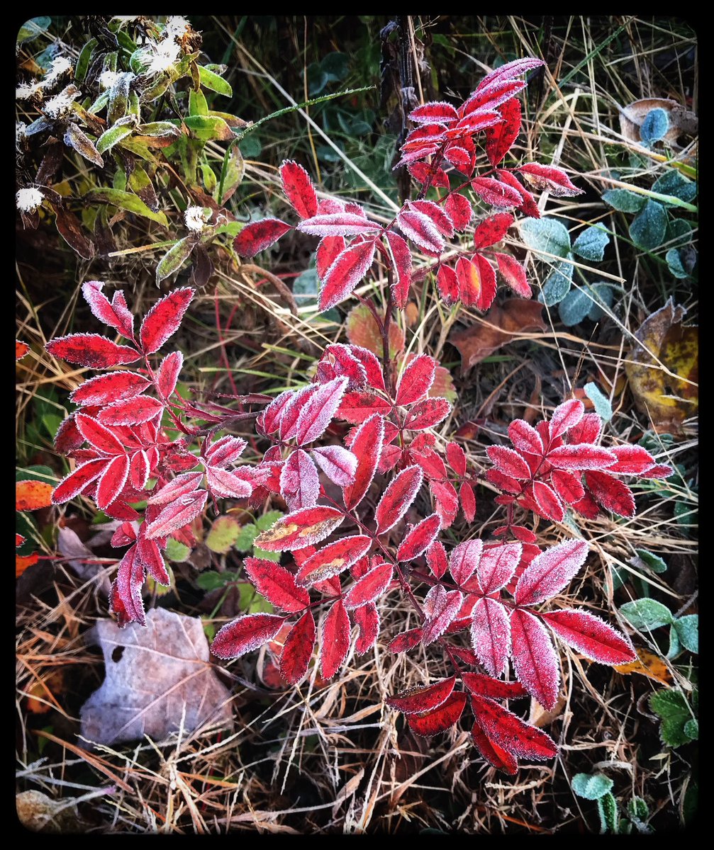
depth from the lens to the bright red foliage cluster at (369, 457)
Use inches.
The depth is 10.4 in.

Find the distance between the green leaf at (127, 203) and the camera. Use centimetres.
33.0 cm, roughly.

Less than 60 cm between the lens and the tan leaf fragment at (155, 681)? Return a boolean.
true

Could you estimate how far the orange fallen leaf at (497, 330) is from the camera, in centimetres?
That's 37.6 cm.

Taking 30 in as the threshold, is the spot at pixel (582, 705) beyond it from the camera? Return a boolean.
false

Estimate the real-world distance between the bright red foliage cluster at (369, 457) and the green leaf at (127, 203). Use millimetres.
They're about 147 mm apart.

